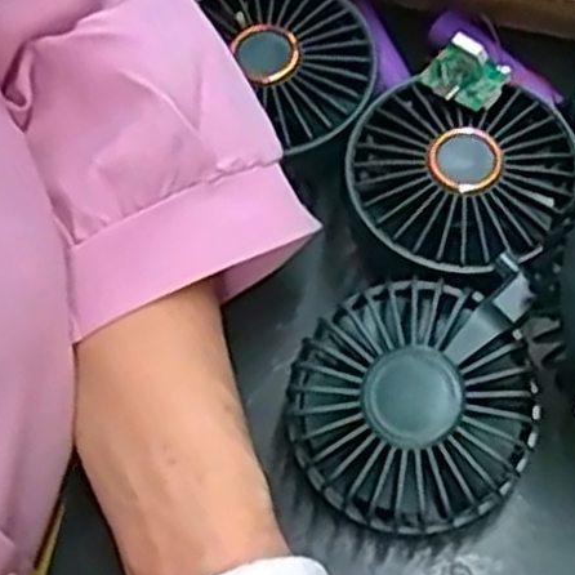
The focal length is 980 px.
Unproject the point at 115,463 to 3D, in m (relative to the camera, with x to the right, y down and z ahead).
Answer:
(-0.056, 0.057, 0.319)

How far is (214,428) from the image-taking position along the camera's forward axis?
31.1 centimetres

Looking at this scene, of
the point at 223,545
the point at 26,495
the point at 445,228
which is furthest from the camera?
the point at 445,228

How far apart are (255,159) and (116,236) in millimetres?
55

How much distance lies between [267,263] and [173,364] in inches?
2.96

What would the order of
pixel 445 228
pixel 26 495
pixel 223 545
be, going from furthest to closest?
pixel 445 228 → pixel 26 495 → pixel 223 545

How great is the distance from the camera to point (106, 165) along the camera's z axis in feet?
1.068

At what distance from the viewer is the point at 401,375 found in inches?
12.43

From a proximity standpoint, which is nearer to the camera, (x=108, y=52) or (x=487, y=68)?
(x=108, y=52)

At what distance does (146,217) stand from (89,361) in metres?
0.052

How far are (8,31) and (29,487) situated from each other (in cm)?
14.6

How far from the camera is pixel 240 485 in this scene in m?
0.299

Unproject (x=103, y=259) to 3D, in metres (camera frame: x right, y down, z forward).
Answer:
(-0.062, -0.009, 0.337)

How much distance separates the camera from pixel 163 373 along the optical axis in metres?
0.320

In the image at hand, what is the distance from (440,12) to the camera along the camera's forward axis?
440mm

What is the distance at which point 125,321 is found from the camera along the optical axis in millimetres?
332

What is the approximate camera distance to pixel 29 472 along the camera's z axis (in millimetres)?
315

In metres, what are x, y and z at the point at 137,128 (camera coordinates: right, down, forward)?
(-0.047, -0.050, 0.320)

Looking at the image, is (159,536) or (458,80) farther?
(458,80)

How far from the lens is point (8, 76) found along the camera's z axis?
1.105 ft

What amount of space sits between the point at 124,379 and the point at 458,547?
13.4 cm

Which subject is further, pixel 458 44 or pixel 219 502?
pixel 458 44
